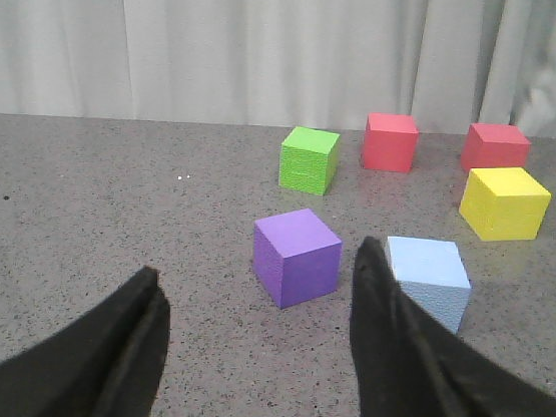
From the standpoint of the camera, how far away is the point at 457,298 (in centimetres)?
40.4

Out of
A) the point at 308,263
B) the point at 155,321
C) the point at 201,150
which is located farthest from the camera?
the point at 201,150

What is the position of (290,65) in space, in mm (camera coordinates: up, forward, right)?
(219, 749, 18)

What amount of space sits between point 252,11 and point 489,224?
1.434ft

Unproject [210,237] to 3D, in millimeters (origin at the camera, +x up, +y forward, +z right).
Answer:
(-31, 536, -73)

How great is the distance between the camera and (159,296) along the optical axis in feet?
0.338

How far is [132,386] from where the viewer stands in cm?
8.8

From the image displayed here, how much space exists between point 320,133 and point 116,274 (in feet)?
1.006

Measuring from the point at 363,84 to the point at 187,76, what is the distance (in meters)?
0.273

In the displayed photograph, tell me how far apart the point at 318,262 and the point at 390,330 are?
34.3 cm

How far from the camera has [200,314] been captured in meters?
0.440

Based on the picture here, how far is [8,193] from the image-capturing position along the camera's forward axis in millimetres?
591

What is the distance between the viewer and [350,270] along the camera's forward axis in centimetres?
50.1

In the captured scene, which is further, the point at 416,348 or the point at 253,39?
the point at 253,39

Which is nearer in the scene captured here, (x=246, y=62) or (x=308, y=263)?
(x=308, y=263)

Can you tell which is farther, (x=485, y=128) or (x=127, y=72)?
(x=127, y=72)

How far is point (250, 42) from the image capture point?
28.83 inches

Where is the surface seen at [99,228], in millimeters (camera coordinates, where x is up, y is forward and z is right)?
(-21, 541, -197)

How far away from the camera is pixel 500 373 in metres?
0.076

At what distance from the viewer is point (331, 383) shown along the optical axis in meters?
0.387

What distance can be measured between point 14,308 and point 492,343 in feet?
1.365

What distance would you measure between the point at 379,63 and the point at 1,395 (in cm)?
74.8

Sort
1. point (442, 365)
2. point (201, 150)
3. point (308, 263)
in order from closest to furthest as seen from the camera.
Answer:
point (442, 365), point (308, 263), point (201, 150)
